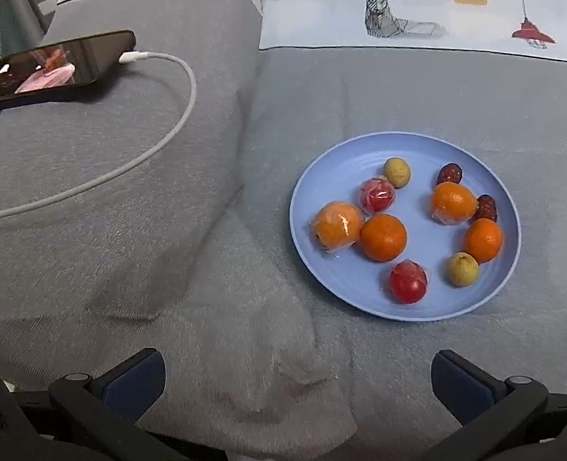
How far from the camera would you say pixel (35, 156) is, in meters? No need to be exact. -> Close to 0.23 meters.
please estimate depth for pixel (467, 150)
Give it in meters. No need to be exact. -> Looks like 0.40 meters.
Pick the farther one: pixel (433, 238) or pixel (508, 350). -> Pixel (433, 238) is deeper.
